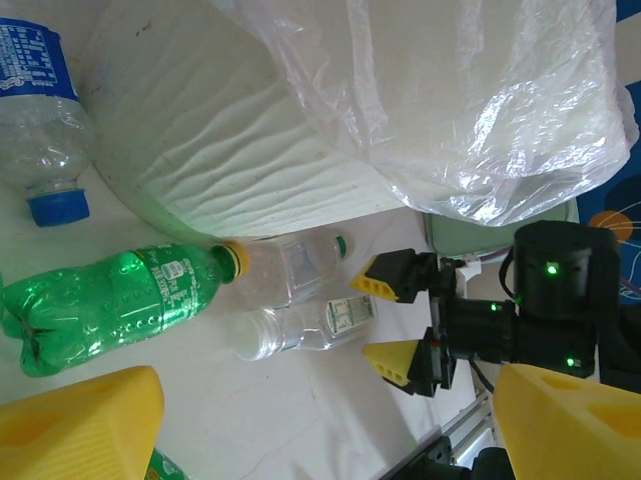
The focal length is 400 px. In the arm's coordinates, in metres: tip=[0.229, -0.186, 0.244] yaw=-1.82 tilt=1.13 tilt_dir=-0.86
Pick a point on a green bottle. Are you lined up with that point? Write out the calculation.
Green bottle: at (72, 315)
Going straight down, the gripper lands at: (29, 394)
Gap right in the image: about -0.004 m
Gap up in the image: about 0.038 m
Image right, in the arm's axes = (cos(yaw), sin(yaw)) = (cos(-1.82), sin(-1.82)) = (-0.247, -0.969)
Image up, in the arm's axes = (-sin(yaw), cos(yaw)) = (0.969, -0.247)
Move = gap right * image right + gap up * image up = -0.004 * (-0.247, -0.969) + 0.038 * (0.969, -0.247) = (0.038, -0.006) m
Goal = tip + move = (0.229, -0.186) + (0.038, -0.006) = (0.267, -0.192) m
Distance to move = sqrt(0.038^2 + (-0.006)^2) = 0.038 m
Lined up (within 0.02 m)? 0.038 >= 0.02, so no
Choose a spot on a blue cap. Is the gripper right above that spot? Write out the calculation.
Blue cap: at (61, 207)
Going straight down, the gripper lands at: (29, 394)
Gap right in the image: about -0.017 m (as if seen from straight overhead; perspective puts the point's pixel right of the landing spot)
Gap up in the image: about 0.105 m
Image right, in the arm's axes = (cos(yaw), sin(yaw)) = (cos(-1.82), sin(-1.82)) = (-0.247, -0.969)
Image up, in the arm's axes = (-sin(yaw), cos(yaw)) = (0.969, -0.247)
Move = gap right * image right + gap up * image up = -0.017 * (-0.247, -0.969) + 0.105 * (0.969, -0.247) = (0.106, -0.009) m
Goal = tip + move = (0.229, -0.186) + (0.106, -0.009) = (0.335, -0.195) m
Distance to move = sqrt(0.106^2 + (-0.009)^2) = 0.106 m
Lined up (within 0.02 m)? 0.106 >= 0.02, so no
